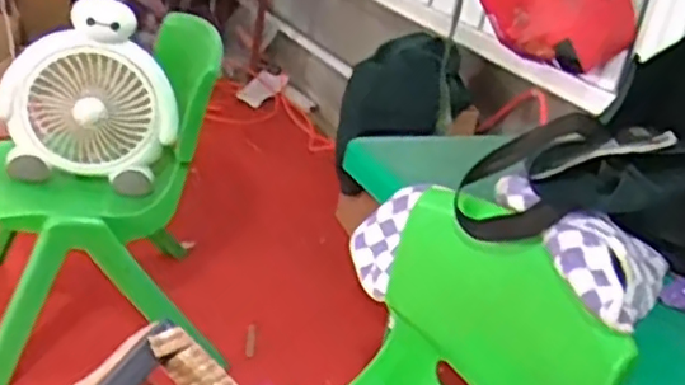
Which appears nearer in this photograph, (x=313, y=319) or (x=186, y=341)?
(x=186, y=341)

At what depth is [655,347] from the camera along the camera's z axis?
0.737 meters

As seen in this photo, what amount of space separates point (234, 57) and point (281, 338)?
1.575 meters

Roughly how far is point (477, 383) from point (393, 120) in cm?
76.9

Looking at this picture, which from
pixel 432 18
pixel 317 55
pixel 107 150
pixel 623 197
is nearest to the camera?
pixel 623 197

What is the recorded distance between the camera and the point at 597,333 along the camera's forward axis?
2.027 ft

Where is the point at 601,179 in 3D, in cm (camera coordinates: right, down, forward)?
(23.9, -1.2, 73.1)

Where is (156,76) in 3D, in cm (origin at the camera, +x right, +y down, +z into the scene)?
(-28.8, -17.9, 122.7)

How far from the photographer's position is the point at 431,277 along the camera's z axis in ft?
2.618

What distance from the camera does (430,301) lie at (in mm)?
806

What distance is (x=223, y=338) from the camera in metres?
1.409

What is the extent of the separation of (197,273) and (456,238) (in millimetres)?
890

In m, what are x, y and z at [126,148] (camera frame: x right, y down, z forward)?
(-0.342, -0.070, 1.253)

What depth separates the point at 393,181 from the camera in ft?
3.086

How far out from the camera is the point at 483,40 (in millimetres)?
1582

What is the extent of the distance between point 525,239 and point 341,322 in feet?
2.188

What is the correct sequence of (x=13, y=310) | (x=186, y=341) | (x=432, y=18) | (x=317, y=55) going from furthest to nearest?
(x=317, y=55), (x=432, y=18), (x=13, y=310), (x=186, y=341)

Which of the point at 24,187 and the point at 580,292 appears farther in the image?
the point at 24,187

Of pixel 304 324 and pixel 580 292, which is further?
pixel 304 324

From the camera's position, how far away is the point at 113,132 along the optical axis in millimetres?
1251

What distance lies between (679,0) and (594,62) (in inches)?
6.36

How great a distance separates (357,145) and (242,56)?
1.806 metres

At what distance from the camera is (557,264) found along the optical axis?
0.660 metres
